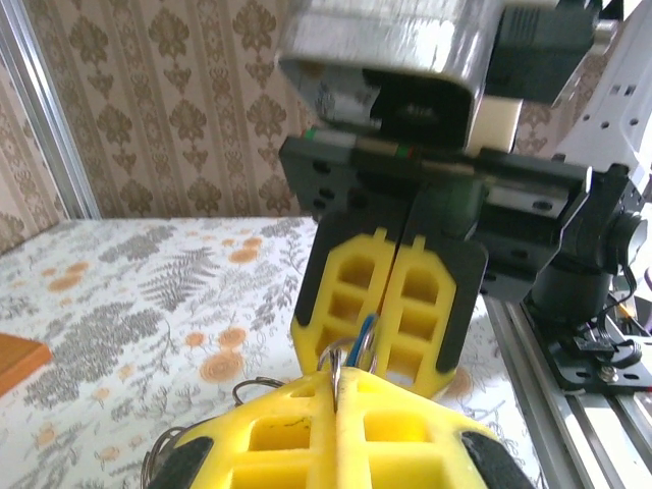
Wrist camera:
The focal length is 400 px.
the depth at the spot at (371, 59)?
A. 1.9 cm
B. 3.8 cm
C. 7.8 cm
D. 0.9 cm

C

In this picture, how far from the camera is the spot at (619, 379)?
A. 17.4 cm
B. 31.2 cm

B

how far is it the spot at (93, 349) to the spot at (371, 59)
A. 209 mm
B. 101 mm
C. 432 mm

C

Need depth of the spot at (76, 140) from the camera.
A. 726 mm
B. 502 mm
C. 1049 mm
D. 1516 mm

A

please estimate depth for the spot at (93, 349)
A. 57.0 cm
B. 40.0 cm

B

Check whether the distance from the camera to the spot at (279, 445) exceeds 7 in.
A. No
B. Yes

A

